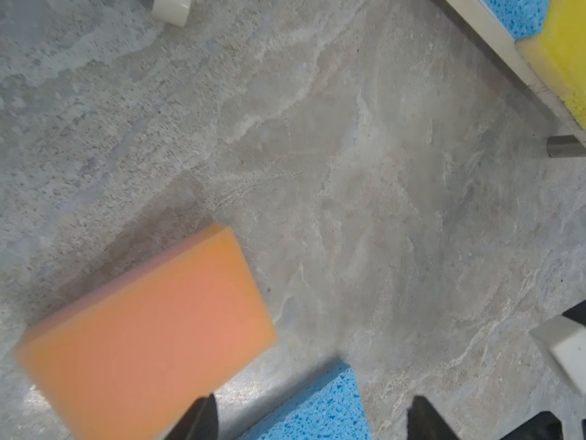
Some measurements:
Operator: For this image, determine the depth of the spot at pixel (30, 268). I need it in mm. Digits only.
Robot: 166
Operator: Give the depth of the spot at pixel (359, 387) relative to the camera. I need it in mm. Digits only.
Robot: 278
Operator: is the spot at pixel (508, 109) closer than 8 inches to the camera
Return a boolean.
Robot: False
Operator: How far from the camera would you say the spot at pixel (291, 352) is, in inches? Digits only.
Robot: 9.5
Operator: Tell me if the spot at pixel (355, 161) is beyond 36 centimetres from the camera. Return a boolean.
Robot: False
